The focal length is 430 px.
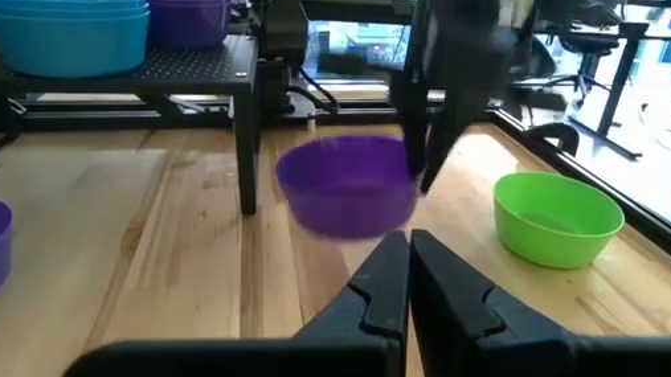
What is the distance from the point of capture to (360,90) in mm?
816

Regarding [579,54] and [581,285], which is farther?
[579,54]

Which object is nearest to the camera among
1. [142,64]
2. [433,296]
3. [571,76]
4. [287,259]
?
[433,296]

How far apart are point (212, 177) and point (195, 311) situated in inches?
8.23

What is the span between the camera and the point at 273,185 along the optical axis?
493mm

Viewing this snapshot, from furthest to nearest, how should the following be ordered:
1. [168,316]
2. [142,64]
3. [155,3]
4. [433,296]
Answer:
[155,3], [142,64], [168,316], [433,296]

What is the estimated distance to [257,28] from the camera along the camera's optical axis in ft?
1.842

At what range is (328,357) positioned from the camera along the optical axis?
0.035 m

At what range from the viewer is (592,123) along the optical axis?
10.566 ft

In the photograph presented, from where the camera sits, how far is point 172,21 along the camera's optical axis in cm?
44.6

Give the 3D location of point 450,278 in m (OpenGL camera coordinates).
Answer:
(0.021, -0.016, -0.076)

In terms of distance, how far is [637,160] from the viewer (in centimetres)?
271.9

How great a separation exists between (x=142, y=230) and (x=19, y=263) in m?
0.091

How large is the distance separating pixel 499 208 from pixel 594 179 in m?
0.206

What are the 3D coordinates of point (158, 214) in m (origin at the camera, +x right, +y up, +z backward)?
(-0.172, -0.026, -0.435)

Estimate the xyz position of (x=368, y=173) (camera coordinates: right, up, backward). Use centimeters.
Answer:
(2.8, 1.2, -35.3)

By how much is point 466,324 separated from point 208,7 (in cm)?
47.1

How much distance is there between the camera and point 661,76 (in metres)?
4.075

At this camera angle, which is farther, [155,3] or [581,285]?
[155,3]

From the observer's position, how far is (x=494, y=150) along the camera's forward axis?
2.002 ft

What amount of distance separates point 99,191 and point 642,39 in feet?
10.684

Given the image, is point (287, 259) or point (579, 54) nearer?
point (287, 259)

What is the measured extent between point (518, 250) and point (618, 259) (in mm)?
100
